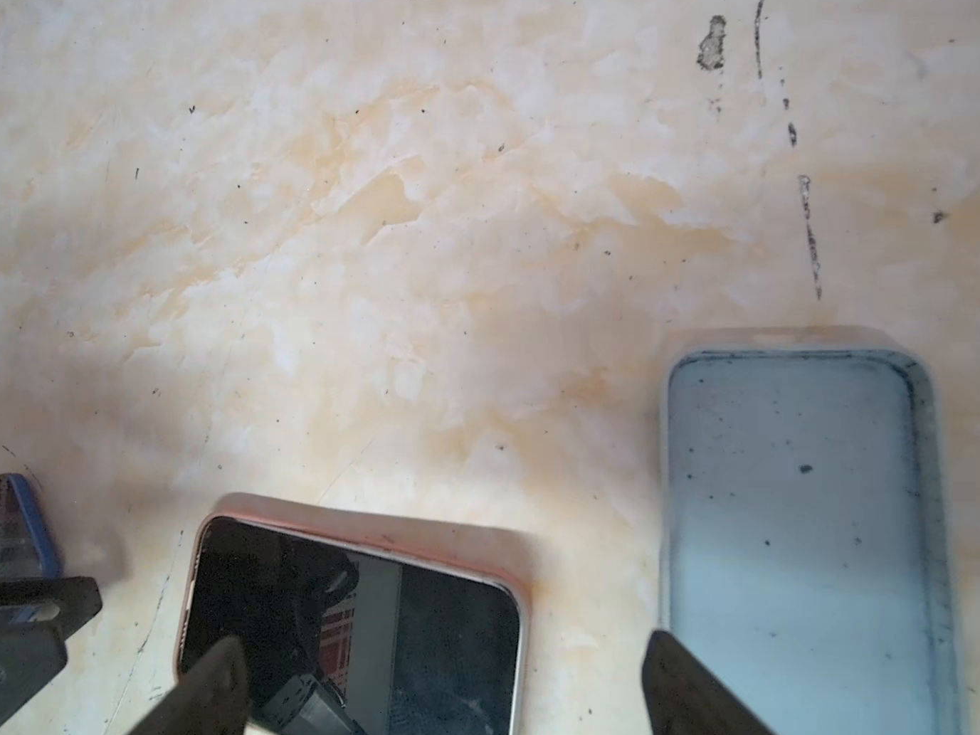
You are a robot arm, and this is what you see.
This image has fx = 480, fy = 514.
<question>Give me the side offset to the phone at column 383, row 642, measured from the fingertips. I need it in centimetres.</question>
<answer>left 1.9 cm</answer>
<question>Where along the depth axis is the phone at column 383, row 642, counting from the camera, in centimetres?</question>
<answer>18.1 cm</answer>
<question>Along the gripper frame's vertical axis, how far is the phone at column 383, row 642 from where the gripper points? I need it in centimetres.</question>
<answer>down 7.2 cm</answer>
